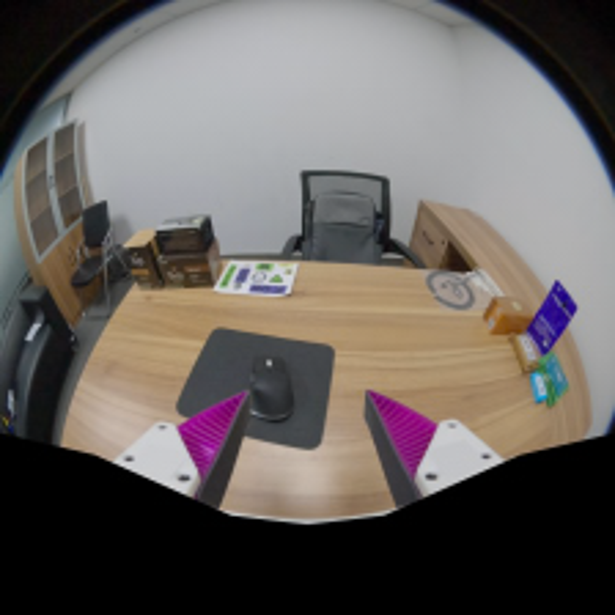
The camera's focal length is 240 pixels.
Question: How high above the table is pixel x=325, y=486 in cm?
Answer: 0.0 centimetres

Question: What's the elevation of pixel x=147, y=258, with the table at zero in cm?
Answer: 10.9 centimetres

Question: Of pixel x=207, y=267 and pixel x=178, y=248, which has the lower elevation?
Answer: Pixel x=207, y=267

